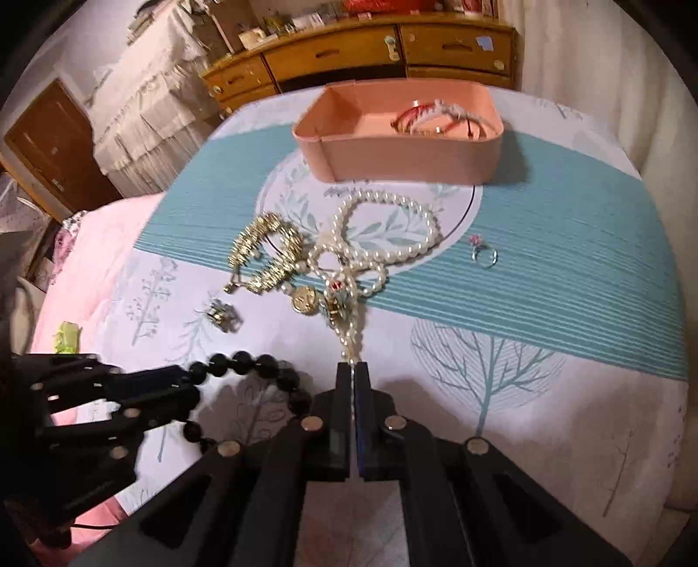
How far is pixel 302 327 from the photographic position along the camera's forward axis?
0.563ft

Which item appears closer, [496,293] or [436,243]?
[496,293]

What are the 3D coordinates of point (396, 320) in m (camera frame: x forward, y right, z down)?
(0.158, 0.028, 0.012)

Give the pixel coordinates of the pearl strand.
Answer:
[351, 336]

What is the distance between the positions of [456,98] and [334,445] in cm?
31.4

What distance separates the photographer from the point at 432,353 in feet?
0.47

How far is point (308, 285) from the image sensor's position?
184 mm

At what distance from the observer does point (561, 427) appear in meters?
0.10

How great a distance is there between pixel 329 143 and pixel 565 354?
22.1 cm

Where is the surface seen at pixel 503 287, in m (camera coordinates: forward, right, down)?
(0.148, 0.096, -0.008)

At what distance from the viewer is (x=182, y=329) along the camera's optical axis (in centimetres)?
20.0

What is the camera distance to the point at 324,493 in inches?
4.92

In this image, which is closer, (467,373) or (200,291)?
(467,373)

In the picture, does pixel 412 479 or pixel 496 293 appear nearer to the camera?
pixel 412 479

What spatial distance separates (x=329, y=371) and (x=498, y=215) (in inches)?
6.40

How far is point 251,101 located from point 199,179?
2.867 feet

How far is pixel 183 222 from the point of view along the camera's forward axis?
0.27m

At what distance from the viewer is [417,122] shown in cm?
16.3
